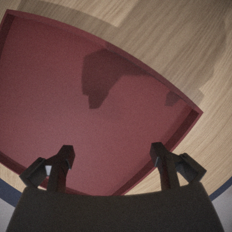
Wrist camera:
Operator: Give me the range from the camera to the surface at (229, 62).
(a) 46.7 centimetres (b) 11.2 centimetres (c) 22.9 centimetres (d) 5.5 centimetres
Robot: b
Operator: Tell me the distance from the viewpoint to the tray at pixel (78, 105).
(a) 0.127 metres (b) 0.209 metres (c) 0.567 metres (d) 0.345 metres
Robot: a
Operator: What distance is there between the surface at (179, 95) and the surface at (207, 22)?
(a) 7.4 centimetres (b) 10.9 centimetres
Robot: b
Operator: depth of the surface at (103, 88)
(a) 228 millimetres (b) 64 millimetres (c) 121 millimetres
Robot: c
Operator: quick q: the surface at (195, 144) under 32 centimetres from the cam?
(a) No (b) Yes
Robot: b
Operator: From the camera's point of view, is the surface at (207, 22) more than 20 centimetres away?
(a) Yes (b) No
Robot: b
